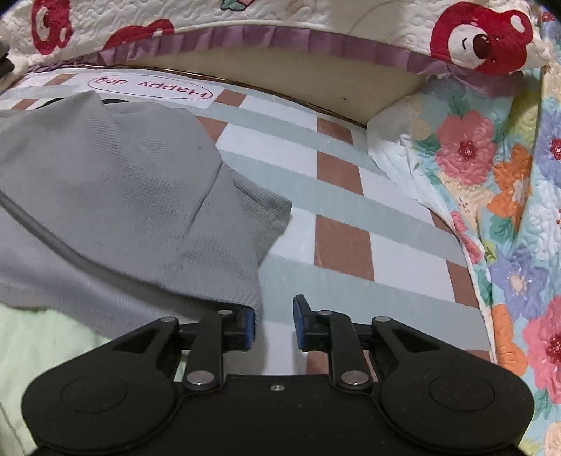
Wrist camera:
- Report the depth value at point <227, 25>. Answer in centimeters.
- ~33.3 cm.
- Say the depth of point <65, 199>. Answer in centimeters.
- ~12.9 cm.
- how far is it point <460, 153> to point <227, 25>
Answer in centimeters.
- ~49.4 cm.
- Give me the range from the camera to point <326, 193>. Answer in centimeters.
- ~30.6 cm.
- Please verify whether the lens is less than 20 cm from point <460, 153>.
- No.
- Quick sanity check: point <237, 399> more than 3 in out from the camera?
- No.
